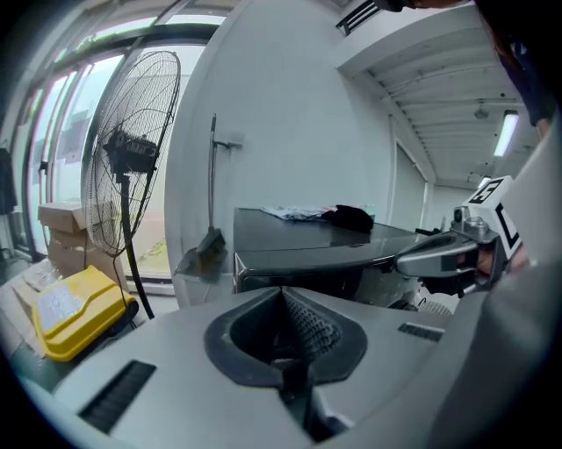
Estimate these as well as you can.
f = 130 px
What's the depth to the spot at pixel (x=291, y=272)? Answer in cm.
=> 11.5 centimeters
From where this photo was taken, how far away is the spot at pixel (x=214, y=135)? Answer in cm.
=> 63.3 centimeters
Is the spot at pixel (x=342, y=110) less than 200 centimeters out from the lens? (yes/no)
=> Yes
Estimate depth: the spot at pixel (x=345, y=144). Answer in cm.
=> 105.8 centimeters
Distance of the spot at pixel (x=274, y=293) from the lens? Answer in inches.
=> 4.1 inches
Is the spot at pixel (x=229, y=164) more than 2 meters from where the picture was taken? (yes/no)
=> No
